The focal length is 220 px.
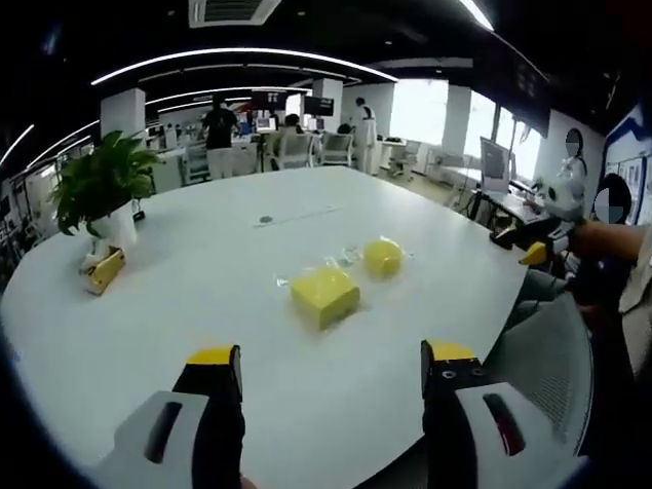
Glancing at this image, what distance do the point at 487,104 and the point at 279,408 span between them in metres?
5.46

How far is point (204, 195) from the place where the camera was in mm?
784

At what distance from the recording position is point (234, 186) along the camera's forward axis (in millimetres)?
886

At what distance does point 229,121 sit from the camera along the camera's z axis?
224.0cm

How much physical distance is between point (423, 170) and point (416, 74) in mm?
2627

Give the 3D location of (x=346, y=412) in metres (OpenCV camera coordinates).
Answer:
(0.023, 0.195, 0.196)

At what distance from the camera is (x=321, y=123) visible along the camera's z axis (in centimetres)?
355.2

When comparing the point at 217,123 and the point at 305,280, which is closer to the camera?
the point at 305,280

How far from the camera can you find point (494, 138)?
2.341ft

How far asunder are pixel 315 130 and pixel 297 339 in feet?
12.60

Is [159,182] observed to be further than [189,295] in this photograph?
Yes

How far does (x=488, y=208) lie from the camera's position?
181.5cm

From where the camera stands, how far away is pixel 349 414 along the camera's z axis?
7.62 inches

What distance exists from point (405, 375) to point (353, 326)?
0.11 m

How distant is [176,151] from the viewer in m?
2.40

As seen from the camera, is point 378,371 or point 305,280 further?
point 305,280

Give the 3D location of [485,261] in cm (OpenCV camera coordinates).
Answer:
(43.6, 4.7, 47.8)
